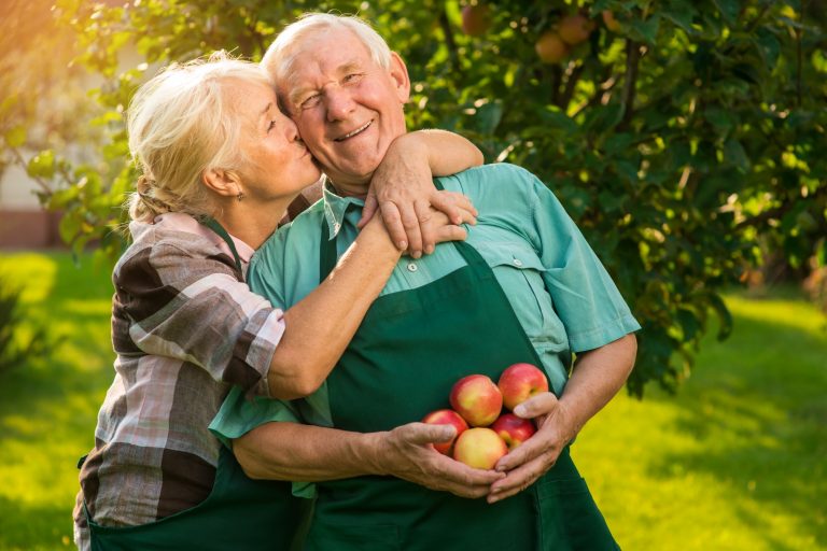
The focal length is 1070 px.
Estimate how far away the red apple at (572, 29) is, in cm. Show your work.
Opposite edges: (556, 28), (592, 28)
True size ~ 11.7 cm
Size in the image = 592 - 556 = 36 px
Distance = focal length * true size / size in the image = 1070 * 11.7 / 36 = 347.8 cm
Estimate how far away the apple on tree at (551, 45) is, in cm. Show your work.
Opposite edges: (541, 36), (560, 61)
True size ~ 10.4 cm
Size in the image = sqrt((560 - 541)**2 + (61 - 36)**2) = 31 px
Distance = focal length * true size / size in the image = 1070 * 10.4 / 31 = 359.0 cm
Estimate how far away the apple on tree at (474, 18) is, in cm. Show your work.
Opposite edges: (474, 4), (474, 36)
True size ~ 12.0 cm
Size in the image = 36 - 4 = 32 px
Distance = focal length * true size / size in the image = 1070 * 12.0 / 32 = 401.2 cm
